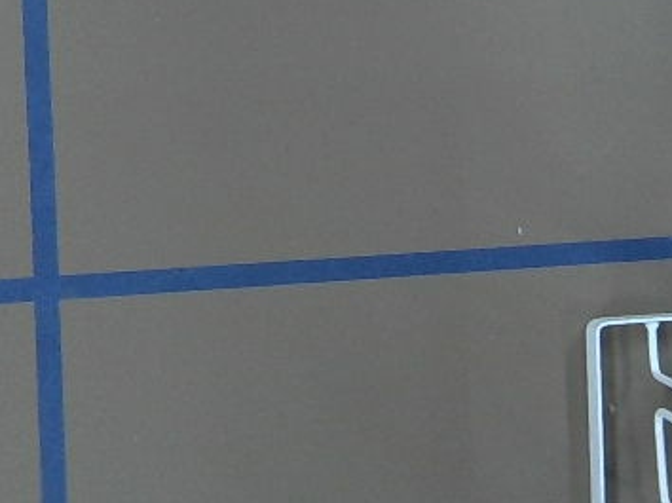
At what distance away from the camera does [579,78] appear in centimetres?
38.5

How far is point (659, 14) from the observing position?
0.384 metres

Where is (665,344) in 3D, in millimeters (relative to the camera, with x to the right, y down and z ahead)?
(147, 42, 387)

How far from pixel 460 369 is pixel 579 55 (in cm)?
15.0

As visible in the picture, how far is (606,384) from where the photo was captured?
38.7 cm

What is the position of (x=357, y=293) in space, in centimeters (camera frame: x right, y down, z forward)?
(1.0, 1.8, 38.5)

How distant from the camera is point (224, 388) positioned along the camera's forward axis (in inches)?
15.17

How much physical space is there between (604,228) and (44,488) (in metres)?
0.264

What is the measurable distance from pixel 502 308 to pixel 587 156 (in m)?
0.078

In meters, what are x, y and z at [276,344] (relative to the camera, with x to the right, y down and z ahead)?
(-0.025, 0.040, 0.385)

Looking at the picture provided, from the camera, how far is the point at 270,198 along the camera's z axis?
1.261 feet

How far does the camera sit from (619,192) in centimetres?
38.6

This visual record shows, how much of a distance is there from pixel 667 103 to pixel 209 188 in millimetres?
208

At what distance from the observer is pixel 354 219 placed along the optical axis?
1.263 ft

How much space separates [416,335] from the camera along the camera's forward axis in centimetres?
38.6

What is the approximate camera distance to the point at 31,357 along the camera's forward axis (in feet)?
1.261

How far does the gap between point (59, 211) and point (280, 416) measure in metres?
0.128

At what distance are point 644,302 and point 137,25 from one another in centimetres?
25.4
